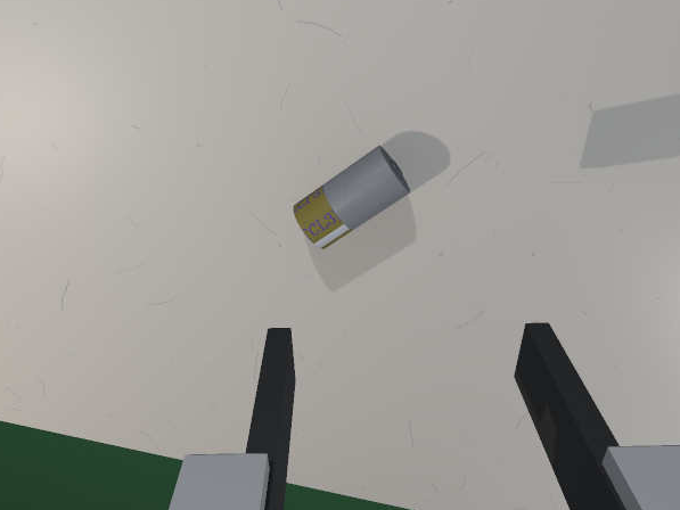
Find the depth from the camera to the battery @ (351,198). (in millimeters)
226

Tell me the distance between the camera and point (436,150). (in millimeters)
242

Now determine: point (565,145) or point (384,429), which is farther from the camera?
point (384,429)

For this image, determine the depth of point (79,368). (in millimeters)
309

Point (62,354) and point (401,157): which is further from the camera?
point (62,354)

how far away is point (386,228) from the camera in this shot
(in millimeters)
262

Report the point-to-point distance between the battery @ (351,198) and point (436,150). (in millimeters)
50

